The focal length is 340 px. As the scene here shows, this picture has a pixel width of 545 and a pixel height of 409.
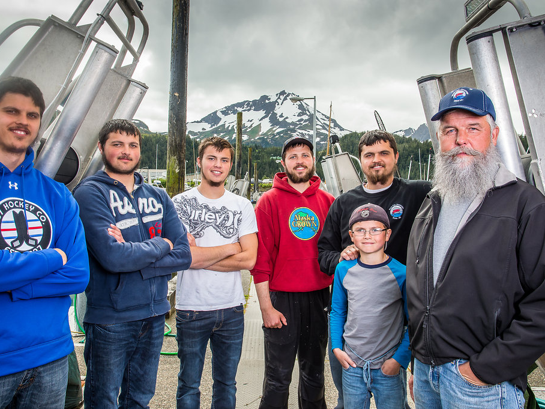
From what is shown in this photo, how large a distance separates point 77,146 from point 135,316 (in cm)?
166

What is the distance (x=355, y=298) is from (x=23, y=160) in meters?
2.09

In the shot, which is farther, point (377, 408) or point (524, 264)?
point (377, 408)

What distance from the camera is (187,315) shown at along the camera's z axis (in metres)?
2.45

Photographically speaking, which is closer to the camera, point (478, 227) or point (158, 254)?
point (478, 227)

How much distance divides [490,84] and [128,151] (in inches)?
93.7

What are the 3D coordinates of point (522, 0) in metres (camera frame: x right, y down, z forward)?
(1.50, -1.22, 2.05)

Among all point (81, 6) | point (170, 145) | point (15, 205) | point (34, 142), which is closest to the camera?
point (15, 205)

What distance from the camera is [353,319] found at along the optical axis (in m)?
2.18

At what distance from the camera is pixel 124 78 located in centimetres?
321

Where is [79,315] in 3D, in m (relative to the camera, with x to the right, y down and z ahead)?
(-2.15, 1.23, 3.70)

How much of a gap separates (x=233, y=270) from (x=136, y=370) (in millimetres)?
931

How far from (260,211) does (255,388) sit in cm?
180

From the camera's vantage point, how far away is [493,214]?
1540mm

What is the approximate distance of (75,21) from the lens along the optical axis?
244 cm

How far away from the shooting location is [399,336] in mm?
2128

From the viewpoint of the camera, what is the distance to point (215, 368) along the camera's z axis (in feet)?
8.26

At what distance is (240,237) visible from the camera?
2.71 metres

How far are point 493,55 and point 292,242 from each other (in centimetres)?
190

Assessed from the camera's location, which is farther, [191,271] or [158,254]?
[191,271]

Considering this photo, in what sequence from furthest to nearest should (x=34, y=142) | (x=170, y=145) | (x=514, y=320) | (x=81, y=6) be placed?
(x=170, y=145) → (x=81, y=6) → (x=34, y=142) → (x=514, y=320)

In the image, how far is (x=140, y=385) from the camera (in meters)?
2.22

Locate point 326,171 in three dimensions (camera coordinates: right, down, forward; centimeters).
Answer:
(142, -87, 895)
